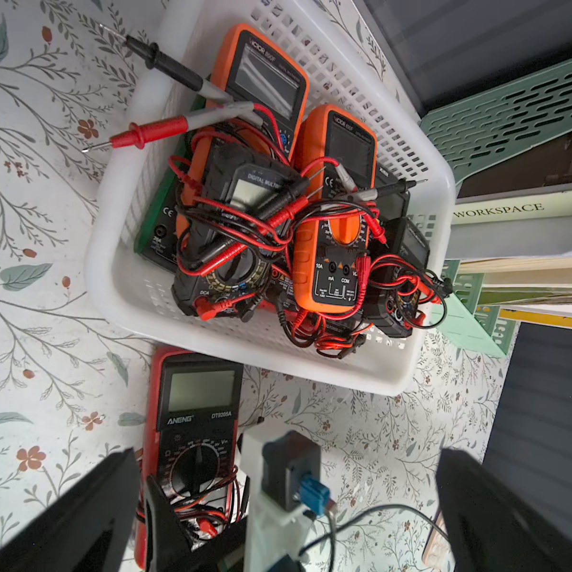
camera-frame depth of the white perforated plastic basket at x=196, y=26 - 211 mm
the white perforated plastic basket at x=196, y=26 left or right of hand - left
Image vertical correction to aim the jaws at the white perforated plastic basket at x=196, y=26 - up
